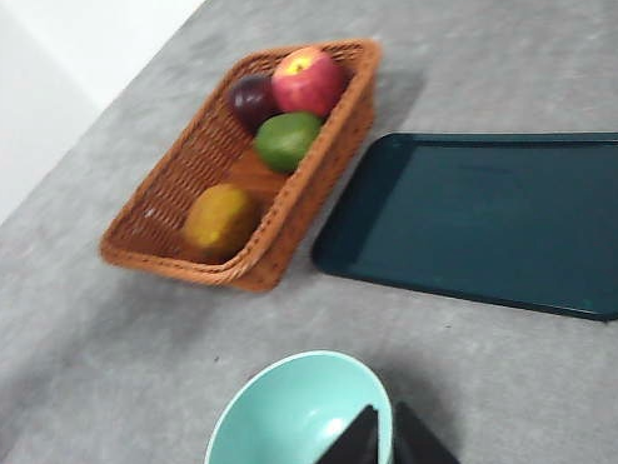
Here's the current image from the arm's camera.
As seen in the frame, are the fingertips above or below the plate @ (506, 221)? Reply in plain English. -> In the frame, the fingertips are below the plate @ (506, 221).
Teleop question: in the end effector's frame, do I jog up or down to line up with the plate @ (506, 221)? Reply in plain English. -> Move down.
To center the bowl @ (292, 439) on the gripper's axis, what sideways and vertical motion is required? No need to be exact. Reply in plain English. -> Go 6 cm to the left and 16 cm down.
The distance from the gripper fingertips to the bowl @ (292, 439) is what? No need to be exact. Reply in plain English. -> Estimated at 27 cm.
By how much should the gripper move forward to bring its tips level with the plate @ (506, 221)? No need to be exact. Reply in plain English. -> 31 cm from the fingertips.
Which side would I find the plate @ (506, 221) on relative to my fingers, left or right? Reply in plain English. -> My answer: right.
